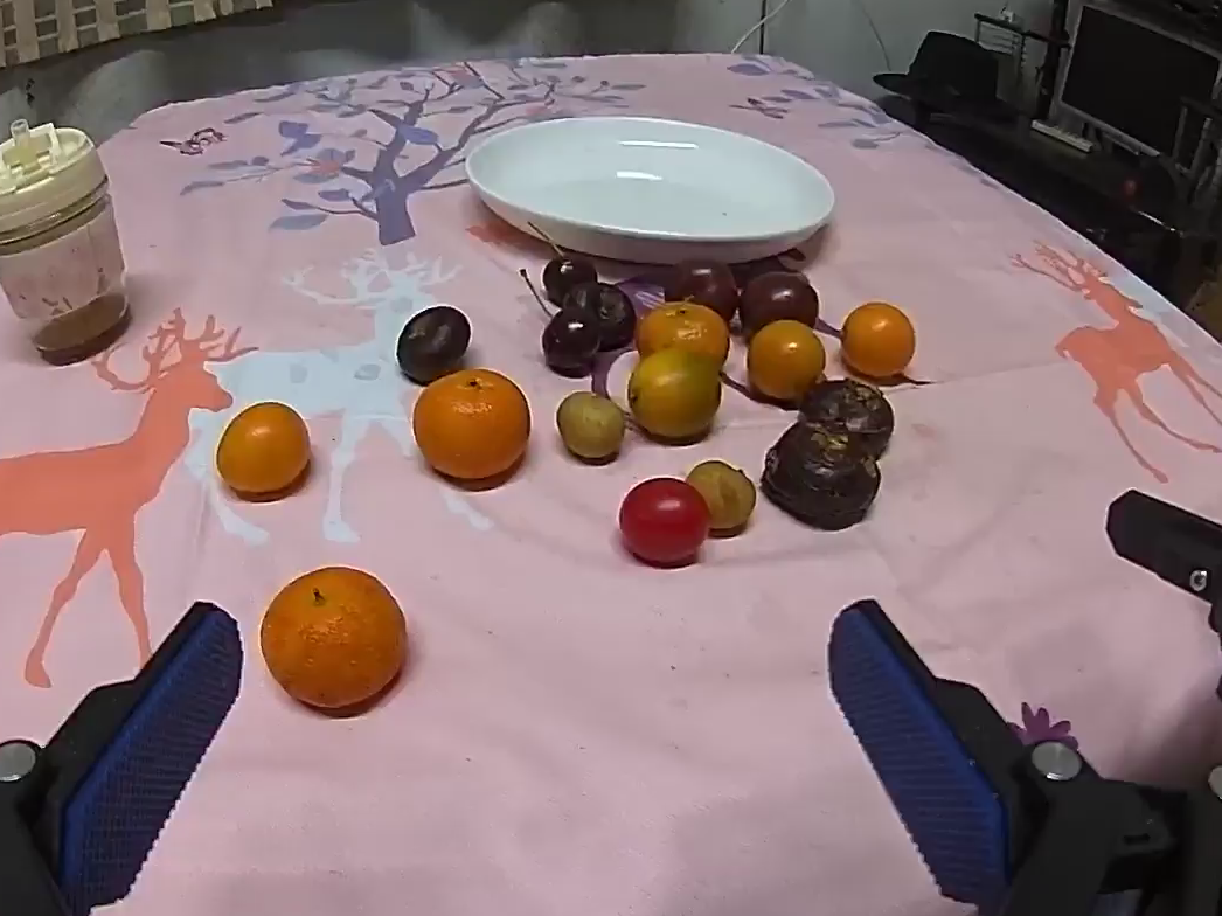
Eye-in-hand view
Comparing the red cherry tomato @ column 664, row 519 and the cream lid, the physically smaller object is the red cherry tomato.
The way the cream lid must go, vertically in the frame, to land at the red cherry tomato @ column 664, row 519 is down.
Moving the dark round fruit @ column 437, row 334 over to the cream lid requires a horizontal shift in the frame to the left.
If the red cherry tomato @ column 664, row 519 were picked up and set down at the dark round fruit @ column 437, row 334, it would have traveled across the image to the left.
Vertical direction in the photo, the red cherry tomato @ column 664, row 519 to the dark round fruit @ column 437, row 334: up.
